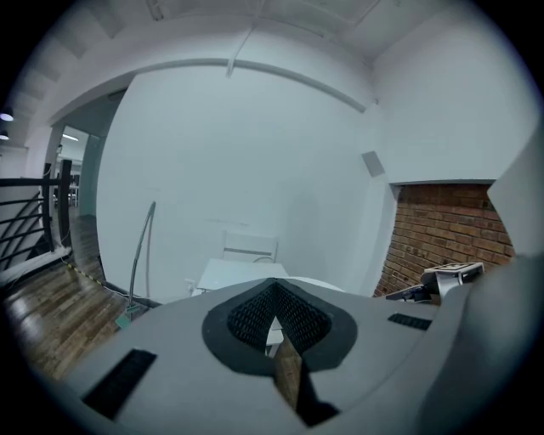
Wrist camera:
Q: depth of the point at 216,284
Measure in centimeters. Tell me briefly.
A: The point at 216,284 has a depth from the camera of 47.5 cm.
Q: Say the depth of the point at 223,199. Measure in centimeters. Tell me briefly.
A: The point at 223,199 has a depth from the camera of 75.6 cm.
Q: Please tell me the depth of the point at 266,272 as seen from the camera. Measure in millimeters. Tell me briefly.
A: The point at 266,272 appears at a camera distance of 661 mm.
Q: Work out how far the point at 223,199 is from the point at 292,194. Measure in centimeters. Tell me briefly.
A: The Euclidean distance from the point at 223,199 to the point at 292,194 measures 44.2 cm.
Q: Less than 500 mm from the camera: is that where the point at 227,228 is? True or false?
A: false
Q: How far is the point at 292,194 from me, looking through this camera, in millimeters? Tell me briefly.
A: The distance from the camera to the point at 292,194 is 836 mm.
